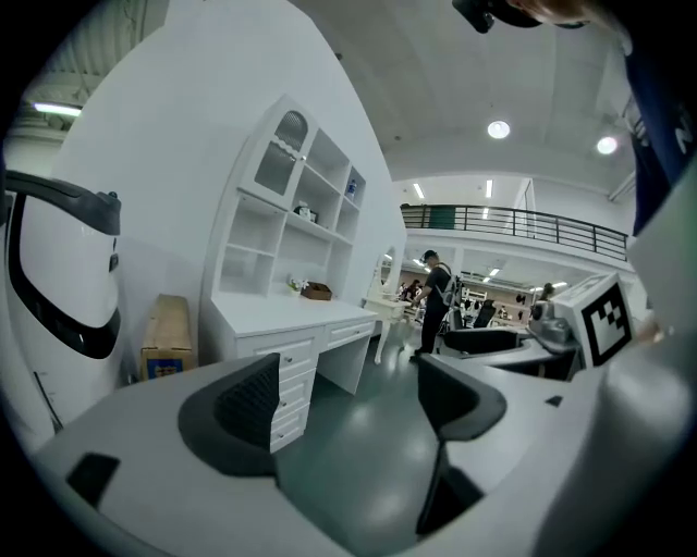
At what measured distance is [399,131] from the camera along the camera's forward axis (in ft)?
12.686

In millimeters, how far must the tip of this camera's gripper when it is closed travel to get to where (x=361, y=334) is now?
1005

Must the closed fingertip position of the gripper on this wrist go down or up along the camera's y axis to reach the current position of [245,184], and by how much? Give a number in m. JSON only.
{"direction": "up", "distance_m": 0.475}

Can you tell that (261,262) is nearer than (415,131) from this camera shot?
Yes

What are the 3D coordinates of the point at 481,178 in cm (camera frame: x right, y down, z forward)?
(399.8, -302.1, 373.8)

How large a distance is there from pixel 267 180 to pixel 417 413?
6.222 ft

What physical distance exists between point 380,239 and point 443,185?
13.819ft

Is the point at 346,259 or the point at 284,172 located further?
the point at 346,259

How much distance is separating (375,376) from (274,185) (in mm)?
1872

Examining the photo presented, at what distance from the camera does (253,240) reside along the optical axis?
3.203 ft

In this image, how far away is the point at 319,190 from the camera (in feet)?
3.805

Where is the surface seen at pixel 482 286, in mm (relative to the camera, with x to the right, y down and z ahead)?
(4123, 264, 4289)

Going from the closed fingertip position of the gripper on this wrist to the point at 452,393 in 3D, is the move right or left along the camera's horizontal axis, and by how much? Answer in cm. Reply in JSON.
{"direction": "right", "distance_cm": 3.0}

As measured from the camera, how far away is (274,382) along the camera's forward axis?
7.3 centimetres

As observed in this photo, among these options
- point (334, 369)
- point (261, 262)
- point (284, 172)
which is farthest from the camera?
point (334, 369)

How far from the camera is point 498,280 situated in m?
3.988

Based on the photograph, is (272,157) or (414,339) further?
(414,339)

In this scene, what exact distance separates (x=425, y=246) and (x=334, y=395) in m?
4.625

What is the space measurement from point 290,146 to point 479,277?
562.3cm

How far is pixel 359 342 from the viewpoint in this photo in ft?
4.151

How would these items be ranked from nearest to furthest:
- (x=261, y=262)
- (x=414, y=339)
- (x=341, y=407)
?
(x=261, y=262) → (x=341, y=407) → (x=414, y=339)

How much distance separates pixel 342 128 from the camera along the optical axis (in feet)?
4.101

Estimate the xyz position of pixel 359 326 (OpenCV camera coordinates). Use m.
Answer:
(0.063, 0.312, 1.021)

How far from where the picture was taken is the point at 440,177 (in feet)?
14.302

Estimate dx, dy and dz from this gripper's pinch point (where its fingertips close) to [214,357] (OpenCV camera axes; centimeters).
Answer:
(-58.2, 28.2, 42.8)

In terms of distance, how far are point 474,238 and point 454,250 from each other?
63.3 cm

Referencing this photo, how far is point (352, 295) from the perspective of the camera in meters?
1.896
